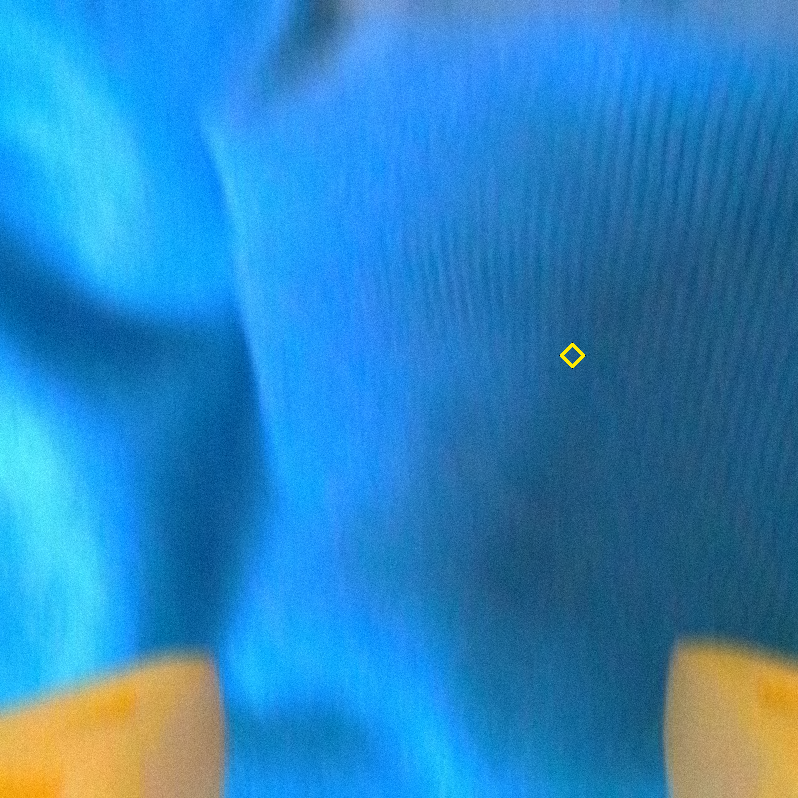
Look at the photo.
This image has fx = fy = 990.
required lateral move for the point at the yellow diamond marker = Right.
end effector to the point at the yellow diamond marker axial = 0.037 meters.
